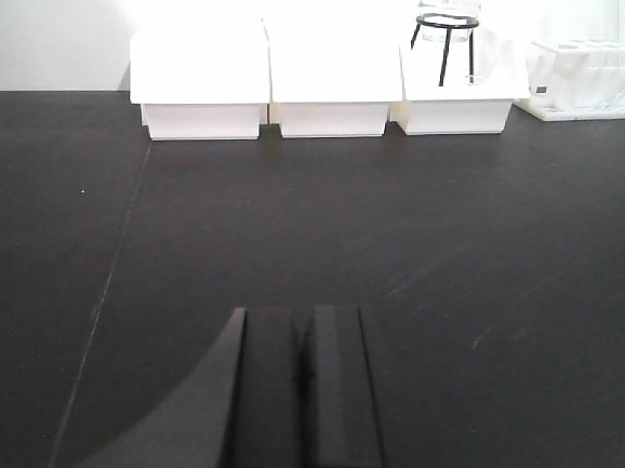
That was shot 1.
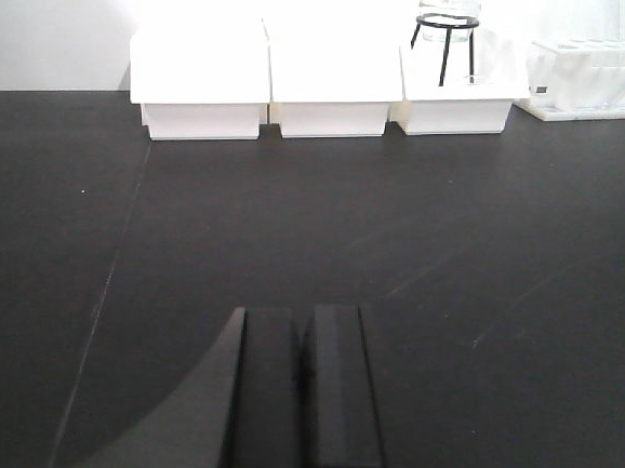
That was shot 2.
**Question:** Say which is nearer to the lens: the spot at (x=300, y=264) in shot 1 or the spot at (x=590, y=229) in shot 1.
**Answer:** The spot at (x=300, y=264) in shot 1

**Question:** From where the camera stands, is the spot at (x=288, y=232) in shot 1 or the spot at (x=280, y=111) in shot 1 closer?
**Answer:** The spot at (x=288, y=232) in shot 1

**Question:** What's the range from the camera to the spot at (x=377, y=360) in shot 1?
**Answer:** Roughly 3.7 in

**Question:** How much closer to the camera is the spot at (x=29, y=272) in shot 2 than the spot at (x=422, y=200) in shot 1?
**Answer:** 5.0 in

